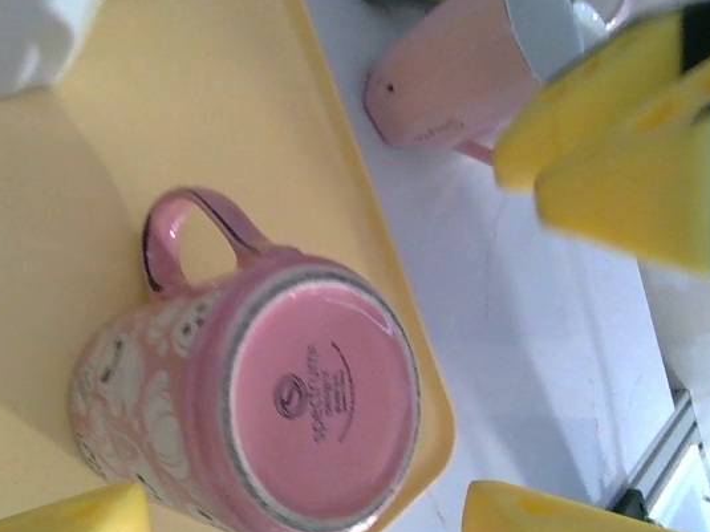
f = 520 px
Query: Which side of centre would the yellow tray at x=9, y=202 appear on in a copy of this photo wrongly mirrored left-to-right once, left or right?
Result: Right.
Query: Pushing the yellow tray at x=9, y=202 rightward: does that bring it nearer the image centre?
Result: Yes.
